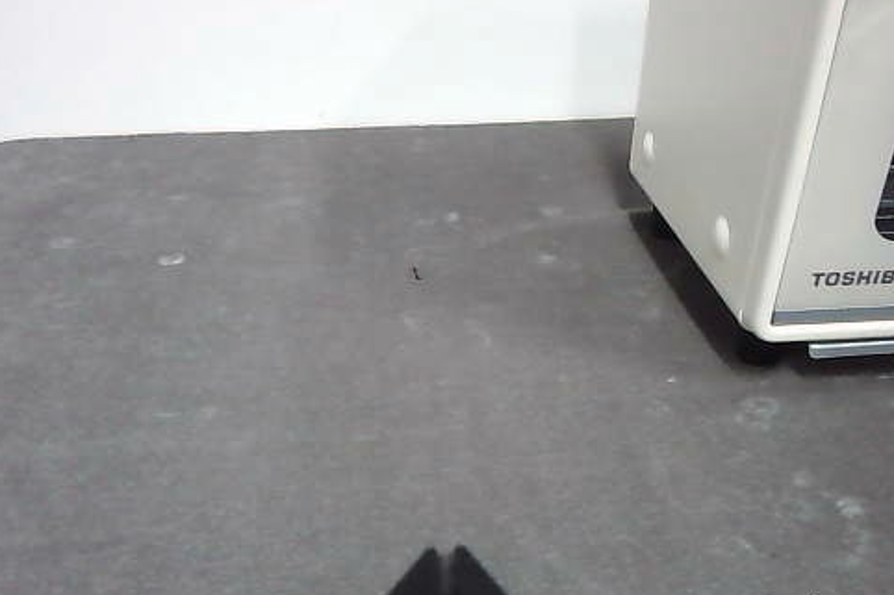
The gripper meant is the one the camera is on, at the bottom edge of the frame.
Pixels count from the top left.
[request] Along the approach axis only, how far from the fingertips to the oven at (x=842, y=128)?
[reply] 21.7 cm.
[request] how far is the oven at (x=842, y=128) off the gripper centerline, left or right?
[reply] 14.4 cm to the right.
